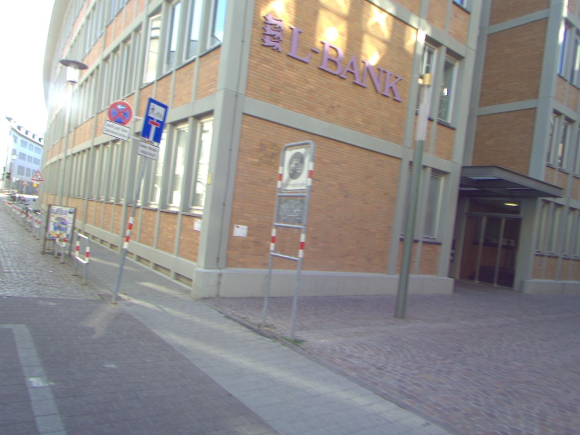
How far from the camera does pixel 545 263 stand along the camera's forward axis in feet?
54.6

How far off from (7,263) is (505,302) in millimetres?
12729

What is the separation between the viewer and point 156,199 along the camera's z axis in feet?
34.0

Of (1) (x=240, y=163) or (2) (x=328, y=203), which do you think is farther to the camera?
(2) (x=328, y=203)

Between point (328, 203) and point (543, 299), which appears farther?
point (543, 299)

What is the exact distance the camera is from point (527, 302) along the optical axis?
13002 millimetres

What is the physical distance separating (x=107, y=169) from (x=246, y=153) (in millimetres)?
7729

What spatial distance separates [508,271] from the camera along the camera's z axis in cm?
1856

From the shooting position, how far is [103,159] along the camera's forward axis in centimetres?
1466

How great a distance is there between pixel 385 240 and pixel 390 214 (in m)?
0.66

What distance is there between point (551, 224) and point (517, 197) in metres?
1.72

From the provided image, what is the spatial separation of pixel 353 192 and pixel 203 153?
147 inches

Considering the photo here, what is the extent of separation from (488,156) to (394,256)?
8.86 metres

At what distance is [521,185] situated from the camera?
45.2ft

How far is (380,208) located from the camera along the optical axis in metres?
10.7

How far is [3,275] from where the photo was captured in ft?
23.2

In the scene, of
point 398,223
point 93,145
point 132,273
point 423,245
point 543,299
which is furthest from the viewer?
point 93,145

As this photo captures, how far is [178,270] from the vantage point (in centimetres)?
852

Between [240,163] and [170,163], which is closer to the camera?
[240,163]

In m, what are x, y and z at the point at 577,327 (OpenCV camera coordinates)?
(6.36, 2.35, 9.77)

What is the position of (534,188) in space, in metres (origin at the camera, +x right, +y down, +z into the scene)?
(7.59, -0.88, 13.69)

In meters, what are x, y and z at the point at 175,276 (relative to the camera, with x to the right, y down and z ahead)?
(-2.43, 1.21, 8.68)

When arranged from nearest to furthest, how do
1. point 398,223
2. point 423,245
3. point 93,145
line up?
point 398,223, point 423,245, point 93,145
